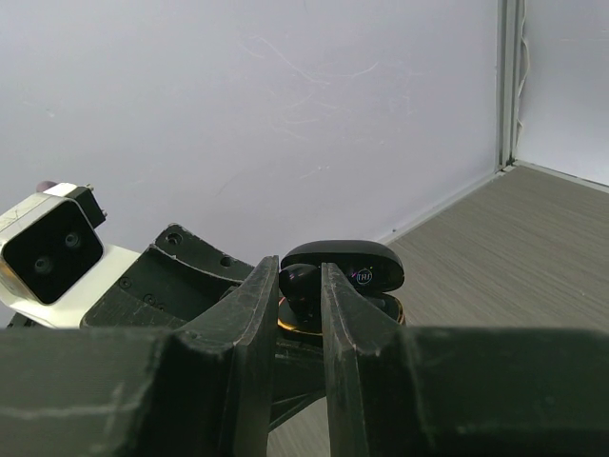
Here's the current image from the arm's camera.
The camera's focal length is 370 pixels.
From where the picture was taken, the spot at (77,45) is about 436mm away.
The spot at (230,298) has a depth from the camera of 102mm.
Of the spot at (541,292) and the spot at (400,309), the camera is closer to the spot at (400,309).
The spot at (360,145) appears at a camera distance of 674mm.
